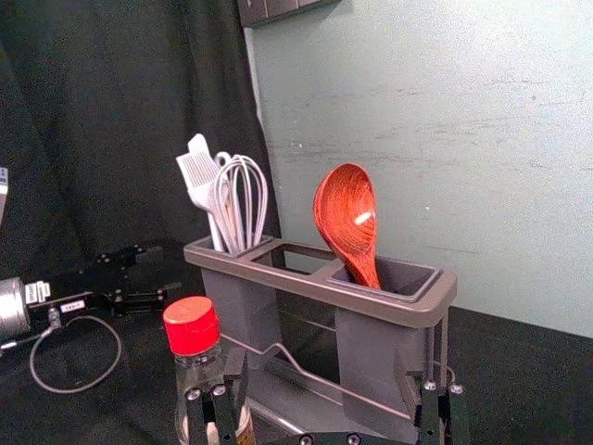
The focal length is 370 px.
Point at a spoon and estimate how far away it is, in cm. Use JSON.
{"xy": [349, 218], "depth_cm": 26.9}
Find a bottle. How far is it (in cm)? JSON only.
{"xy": [193, 375], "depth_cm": 21.4}
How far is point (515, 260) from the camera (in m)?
0.709
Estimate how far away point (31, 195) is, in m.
0.697
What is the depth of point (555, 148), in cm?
61.3
